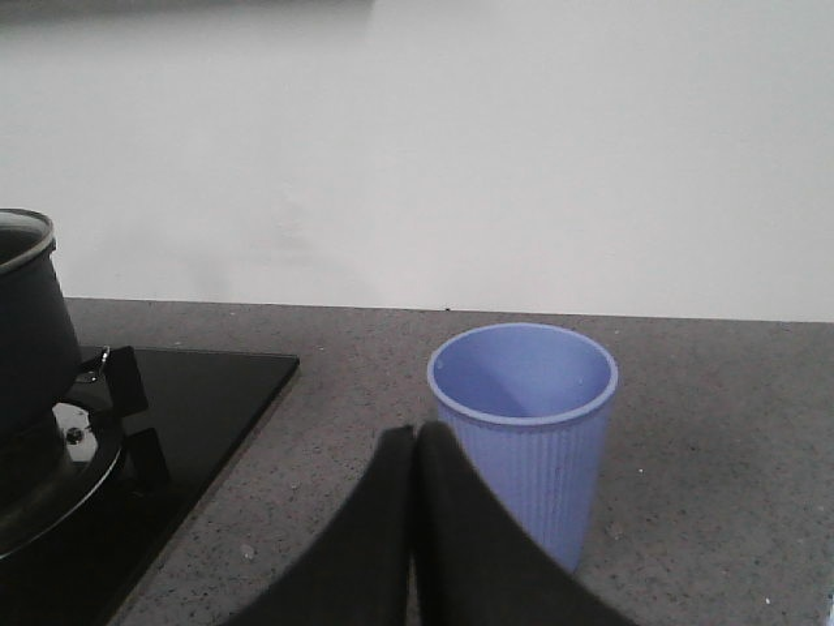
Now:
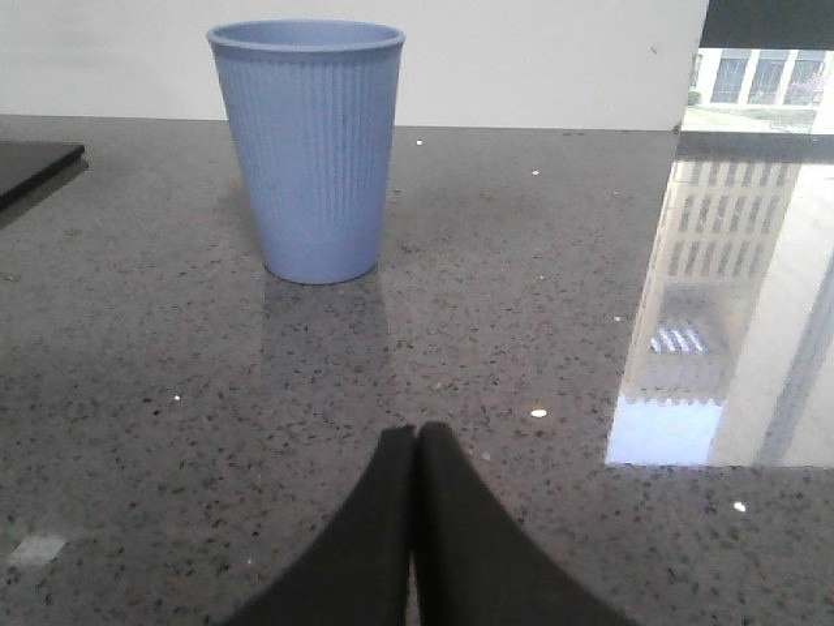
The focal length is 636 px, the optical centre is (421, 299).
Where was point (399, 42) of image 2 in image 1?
[612, 392]
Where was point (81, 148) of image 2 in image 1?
[297, 361]
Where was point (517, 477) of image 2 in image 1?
out of view
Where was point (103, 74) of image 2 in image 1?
[313, 272]
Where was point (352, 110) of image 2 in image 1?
[566, 461]
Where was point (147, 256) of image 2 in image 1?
hidden
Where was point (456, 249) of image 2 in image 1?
[664, 539]
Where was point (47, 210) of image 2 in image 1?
[271, 449]
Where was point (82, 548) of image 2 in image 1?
out of view
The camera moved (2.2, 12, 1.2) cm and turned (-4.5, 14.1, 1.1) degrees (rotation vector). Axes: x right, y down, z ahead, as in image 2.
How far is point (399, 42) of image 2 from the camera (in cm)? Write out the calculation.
In image 1: (612, 392)
Lens distortion: small
With the camera's turn undone = (612, 392) rotated by (4.5, -14.1, -1.1) degrees = (450, 336)
Parallax in y = 336 - 42 = 294 px
Pixels from centre = 336 - 299 = 37 px
Depth = (focal length * move down - pixels from centre * move ahead) / parallax = (636 * 12 - 37 * 1.2) / 294 = (7632 - 44.4) / 294 = 7587.6 / 294 = 25.8 cm
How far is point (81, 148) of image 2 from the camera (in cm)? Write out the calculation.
In image 1: (297, 361)
Lens distortion: small
With the camera's turn undone = (297, 361) rotated by (4.5, -14.1, -1.1) degrees = (125, 318)
Parallax in y = 318 - 148 = 170 px
Pixels from centre = 318 - 299 = 19 px
Depth = (focal length * move down - pixels from centre * move ahead) / parallax = (636 * 12 - 19 * 1.2) / 170 = (7632 - 22.8) / 170 = 7609.2 / 170 = 44.8 cm
